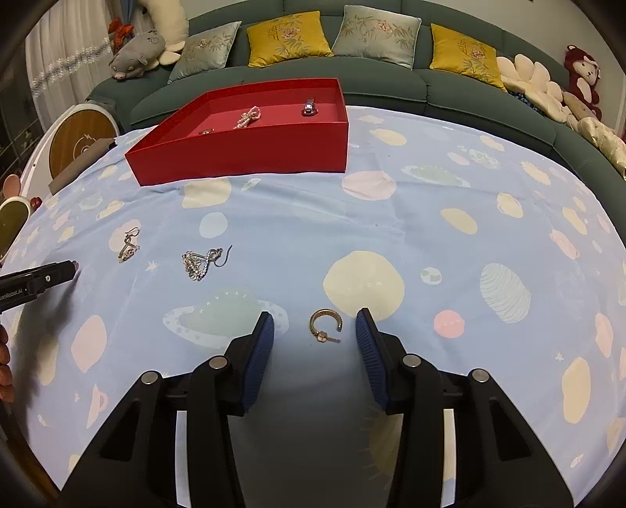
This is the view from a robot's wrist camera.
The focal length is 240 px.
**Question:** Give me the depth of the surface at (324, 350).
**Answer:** around 12 centimeters

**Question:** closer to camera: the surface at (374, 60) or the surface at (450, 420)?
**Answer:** the surface at (450, 420)

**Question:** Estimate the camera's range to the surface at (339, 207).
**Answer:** around 18 centimeters

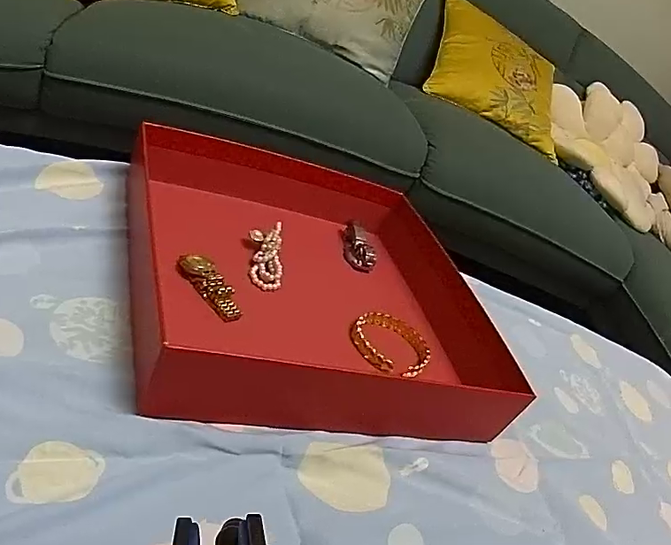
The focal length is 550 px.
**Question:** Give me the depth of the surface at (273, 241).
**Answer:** around 39 centimeters

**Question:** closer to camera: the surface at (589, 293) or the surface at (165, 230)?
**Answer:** the surface at (165, 230)

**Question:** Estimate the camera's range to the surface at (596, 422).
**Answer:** around 47 centimeters

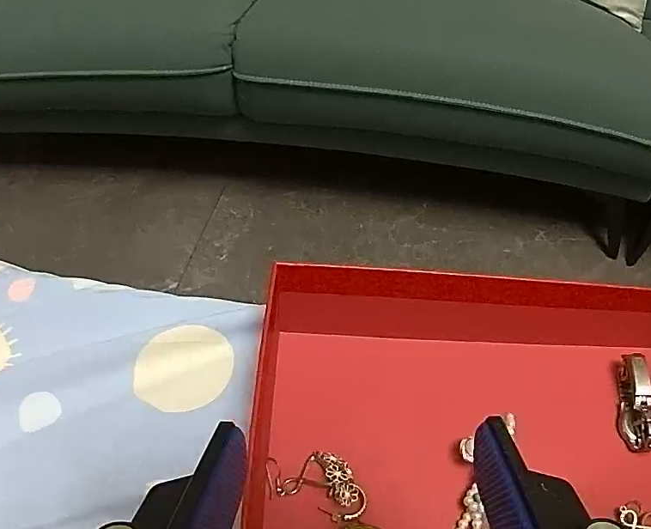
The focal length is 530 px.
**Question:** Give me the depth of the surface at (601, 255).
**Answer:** around 93 centimeters

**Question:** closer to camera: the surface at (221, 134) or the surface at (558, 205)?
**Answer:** the surface at (221, 134)

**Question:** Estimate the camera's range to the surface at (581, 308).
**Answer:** around 25 centimeters

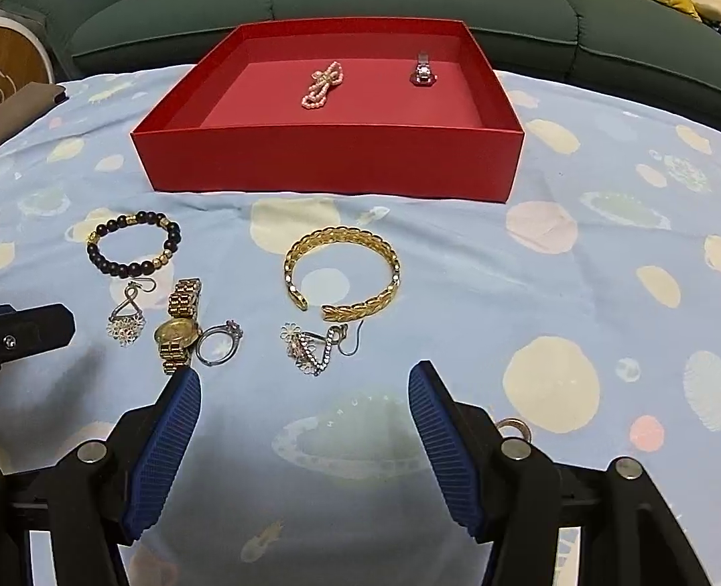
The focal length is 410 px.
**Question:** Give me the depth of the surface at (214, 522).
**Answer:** around 14 centimeters

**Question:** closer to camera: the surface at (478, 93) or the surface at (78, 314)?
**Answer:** the surface at (78, 314)

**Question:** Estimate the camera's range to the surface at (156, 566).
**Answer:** around 12 centimeters

